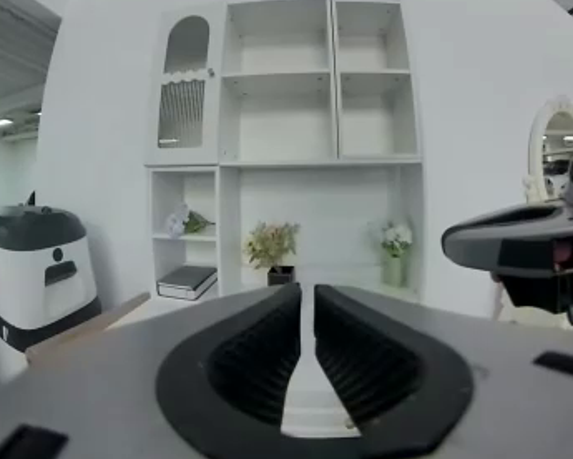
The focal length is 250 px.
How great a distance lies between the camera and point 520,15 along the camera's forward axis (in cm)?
73.9

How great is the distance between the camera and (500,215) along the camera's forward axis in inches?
6.60

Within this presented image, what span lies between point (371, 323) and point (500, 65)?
153.4 cm

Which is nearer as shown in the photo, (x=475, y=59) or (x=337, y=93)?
(x=337, y=93)

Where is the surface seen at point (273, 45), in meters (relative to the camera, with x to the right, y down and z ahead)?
(-0.075, -0.822, 0.935)

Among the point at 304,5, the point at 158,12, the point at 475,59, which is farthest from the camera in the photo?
the point at 158,12

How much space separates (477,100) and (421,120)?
51.7cm

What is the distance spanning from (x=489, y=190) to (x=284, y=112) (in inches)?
40.14

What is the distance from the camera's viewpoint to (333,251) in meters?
1.09

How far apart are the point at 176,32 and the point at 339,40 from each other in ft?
2.34

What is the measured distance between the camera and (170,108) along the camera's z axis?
796mm

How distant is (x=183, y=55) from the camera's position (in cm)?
75.6

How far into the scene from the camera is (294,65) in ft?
3.10

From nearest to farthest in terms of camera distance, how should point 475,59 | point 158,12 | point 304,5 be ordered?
point 304,5 < point 475,59 < point 158,12

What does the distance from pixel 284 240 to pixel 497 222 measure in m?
0.89

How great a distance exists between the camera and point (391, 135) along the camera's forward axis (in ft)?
3.14

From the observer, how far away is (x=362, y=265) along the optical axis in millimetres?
1074

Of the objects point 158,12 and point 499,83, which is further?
point 158,12

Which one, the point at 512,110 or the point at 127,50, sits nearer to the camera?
the point at 512,110

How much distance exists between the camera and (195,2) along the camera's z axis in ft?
3.02

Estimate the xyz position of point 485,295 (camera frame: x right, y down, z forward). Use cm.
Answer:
(94.7, 37.4, 104.3)

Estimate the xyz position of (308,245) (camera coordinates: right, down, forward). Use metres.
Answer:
(0.091, 0.069, 1.091)

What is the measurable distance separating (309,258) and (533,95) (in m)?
1.46
